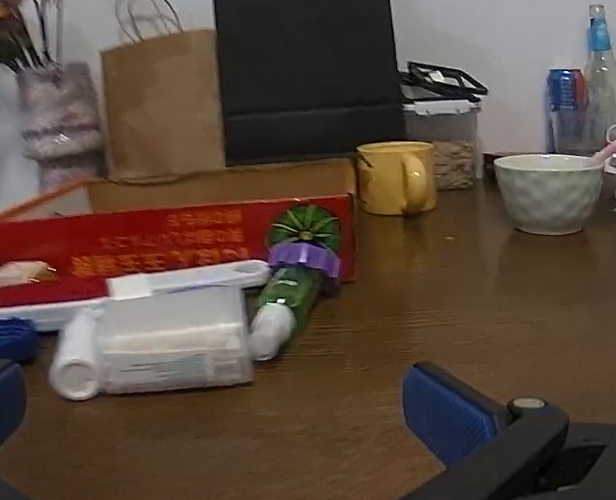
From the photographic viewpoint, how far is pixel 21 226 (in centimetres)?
46.1

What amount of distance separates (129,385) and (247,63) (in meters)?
0.588

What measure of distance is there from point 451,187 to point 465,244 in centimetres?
28.2

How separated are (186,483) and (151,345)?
9.0 centimetres

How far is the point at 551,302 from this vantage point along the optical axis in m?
0.387

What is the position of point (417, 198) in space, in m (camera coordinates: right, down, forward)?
(0.121, -0.055, 0.630)

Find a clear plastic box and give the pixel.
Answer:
(176,345)

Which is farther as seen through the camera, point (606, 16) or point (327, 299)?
point (606, 16)

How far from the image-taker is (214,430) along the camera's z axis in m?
0.268

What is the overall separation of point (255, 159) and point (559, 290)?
0.507 m

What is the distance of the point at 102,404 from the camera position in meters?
0.292

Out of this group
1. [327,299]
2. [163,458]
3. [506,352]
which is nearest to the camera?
[163,458]

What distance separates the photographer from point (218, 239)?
45.7cm

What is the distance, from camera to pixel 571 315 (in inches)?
14.23

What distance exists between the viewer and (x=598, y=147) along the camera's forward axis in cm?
75.4

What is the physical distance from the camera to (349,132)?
78.5 cm

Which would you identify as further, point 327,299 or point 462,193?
point 462,193

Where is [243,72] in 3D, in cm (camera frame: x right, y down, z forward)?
(-8.6, -24.9, 78.5)
